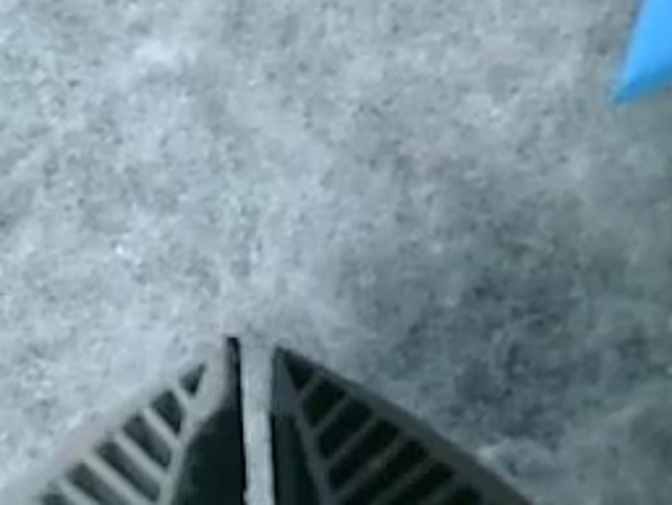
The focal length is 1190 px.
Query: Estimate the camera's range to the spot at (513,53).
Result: about 14.0 centimetres
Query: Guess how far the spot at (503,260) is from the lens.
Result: about 13.8 centimetres
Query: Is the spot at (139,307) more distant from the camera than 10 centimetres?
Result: yes
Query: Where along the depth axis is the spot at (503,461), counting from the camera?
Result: about 13.6 centimetres
